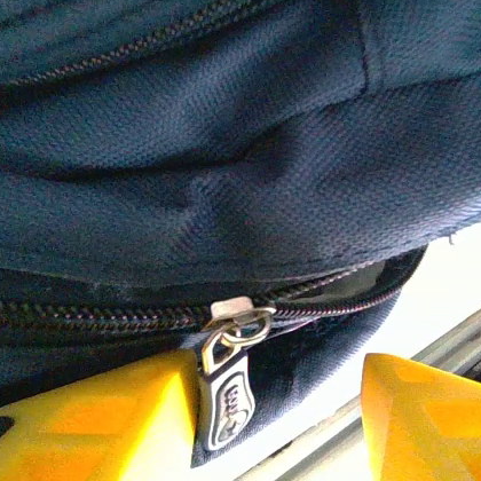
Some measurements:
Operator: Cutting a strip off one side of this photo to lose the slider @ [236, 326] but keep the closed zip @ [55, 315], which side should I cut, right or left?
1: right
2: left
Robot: 1
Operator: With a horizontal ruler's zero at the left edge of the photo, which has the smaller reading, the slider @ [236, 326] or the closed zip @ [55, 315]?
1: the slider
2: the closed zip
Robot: 2
